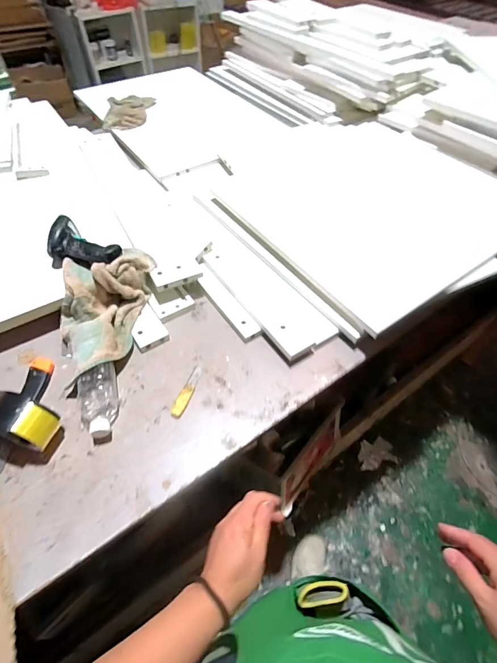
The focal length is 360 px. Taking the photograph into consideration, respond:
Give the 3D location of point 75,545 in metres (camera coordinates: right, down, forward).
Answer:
(-0.241, 0.298, 0.506)

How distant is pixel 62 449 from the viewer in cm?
58.4

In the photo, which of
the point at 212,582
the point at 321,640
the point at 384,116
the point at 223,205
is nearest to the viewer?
the point at 321,640

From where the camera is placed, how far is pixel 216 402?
2.084 feet

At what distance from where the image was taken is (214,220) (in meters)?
0.893

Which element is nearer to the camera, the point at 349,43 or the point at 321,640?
the point at 321,640

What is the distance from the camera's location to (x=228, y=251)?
2.721 feet

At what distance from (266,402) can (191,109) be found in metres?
1.147

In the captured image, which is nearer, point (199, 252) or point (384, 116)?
point (199, 252)

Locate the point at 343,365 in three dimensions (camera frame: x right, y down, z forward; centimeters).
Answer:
(18.0, 6.5, 68.9)

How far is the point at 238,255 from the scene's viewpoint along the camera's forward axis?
2.712 feet

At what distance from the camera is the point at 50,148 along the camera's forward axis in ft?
3.349

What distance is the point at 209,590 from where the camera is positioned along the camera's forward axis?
0.396 metres

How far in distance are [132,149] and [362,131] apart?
708mm

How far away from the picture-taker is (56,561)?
0.493 metres

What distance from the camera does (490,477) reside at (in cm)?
136.0

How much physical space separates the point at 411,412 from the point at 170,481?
1247 millimetres

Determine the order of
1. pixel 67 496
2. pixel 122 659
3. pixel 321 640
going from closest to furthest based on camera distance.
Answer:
pixel 321 640 < pixel 122 659 < pixel 67 496

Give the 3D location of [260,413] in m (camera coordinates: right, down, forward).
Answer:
(0.021, 0.141, 0.624)

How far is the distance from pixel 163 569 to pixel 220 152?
1157mm

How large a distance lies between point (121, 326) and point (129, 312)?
3.3 cm

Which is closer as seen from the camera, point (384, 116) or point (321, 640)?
point (321, 640)

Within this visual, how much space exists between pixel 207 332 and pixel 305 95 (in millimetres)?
1009
